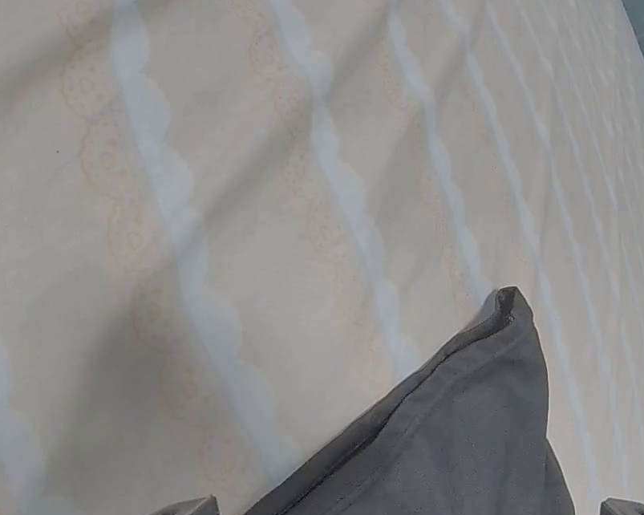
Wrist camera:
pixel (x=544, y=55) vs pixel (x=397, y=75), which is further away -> pixel (x=544, y=55)
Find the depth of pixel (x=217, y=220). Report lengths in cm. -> 15.8
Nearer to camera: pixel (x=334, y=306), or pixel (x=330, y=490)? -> pixel (x=330, y=490)
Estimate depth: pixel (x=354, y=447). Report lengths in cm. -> 16.5
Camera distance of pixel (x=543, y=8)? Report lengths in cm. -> 42.1
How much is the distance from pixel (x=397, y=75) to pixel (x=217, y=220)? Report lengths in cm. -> 14.2
